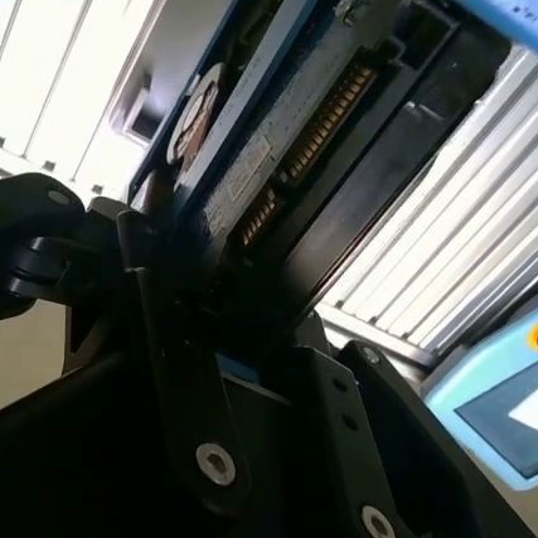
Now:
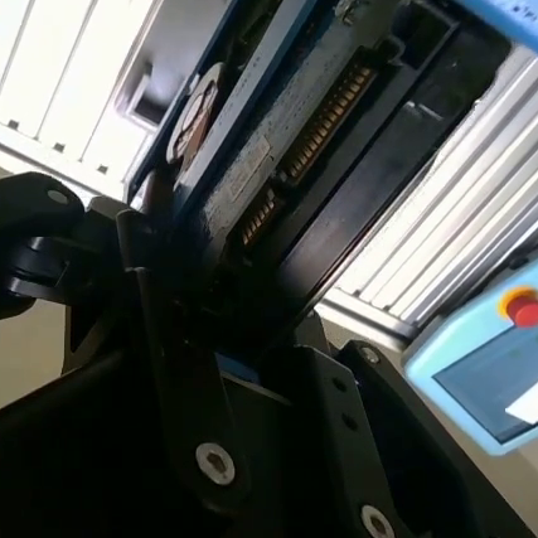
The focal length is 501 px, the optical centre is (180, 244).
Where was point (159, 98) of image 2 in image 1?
[157, 112]
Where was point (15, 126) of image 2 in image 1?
[1, 143]
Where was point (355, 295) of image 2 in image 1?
[371, 322]
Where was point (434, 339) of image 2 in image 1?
[457, 370]
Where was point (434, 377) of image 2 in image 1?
[456, 410]
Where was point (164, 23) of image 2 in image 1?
[164, 30]
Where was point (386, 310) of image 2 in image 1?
[404, 338]
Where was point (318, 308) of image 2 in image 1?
[330, 336]
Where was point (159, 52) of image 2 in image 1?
[158, 62]
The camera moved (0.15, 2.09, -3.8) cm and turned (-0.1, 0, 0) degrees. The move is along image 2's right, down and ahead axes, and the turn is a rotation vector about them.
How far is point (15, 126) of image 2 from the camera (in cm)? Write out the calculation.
Same point in image 1: (1, 143)
Lens distortion: small
With the camera's turn undone = (1, 143) rotated by (0.1, 0, 0) degrees = (1, 142)
Disparity in y = 142 - 126 = 16 px
Pixels from centre = 142 - 244 = -102 px
Depth = (focal length * move down - pixels from centre * move ahead) / disparity = (501 * 2.09 - (-102) * (-3.8)) / 16 = (1047.09 - 387.6) / 16 = 659.49 / 16 = 41.2 cm
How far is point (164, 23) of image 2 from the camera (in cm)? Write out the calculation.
Same point in image 1: (164, 30)
Lens distortion: small
With the camera's turn undone = (164, 30) rotated by (0.1, 0, 0) degrees = (164, 29)
Disparity in y = 29 - 23 = 6 px, too small to triangulate
Depth by eye ~ 36.3 cm
